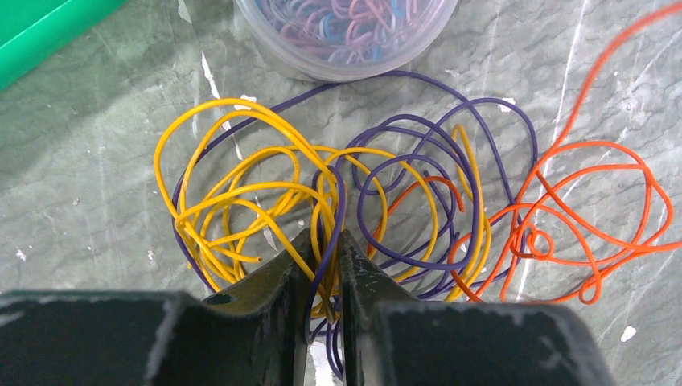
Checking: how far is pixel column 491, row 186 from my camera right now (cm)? approximately 16.1 centimeters
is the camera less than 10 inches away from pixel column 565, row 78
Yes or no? yes
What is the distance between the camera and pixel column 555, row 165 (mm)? approximately 164 millimeters
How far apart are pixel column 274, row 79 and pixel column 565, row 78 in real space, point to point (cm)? approximately 12.9 centimeters
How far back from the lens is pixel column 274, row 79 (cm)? approximately 13.4 centimeters
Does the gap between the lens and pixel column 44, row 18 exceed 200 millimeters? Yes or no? no
